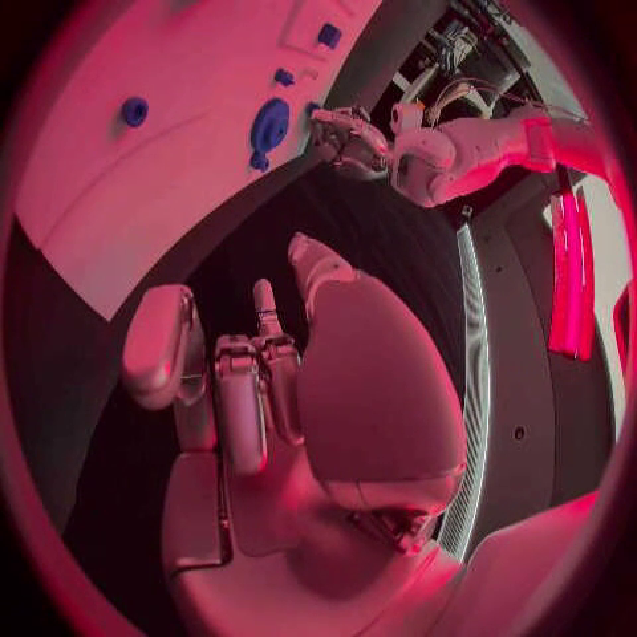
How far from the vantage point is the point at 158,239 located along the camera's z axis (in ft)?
0.44

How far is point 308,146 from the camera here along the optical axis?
32.9 centimetres

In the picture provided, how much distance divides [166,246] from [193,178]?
67 millimetres

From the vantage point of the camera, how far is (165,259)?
0.552 feet

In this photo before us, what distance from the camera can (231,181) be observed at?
19.1 centimetres

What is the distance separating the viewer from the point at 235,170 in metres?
0.18

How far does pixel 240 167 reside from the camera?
18.8cm

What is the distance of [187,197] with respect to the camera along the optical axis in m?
0.14

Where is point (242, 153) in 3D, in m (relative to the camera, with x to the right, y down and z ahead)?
(-0.086, -0.160, 0.171)

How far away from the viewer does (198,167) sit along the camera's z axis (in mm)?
129

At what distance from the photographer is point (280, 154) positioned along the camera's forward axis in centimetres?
25.0

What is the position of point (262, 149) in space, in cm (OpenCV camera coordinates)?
(-6.4, -16.9, 18.0)

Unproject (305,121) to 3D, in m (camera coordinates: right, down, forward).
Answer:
(-0.013, -0.267, 0.231)
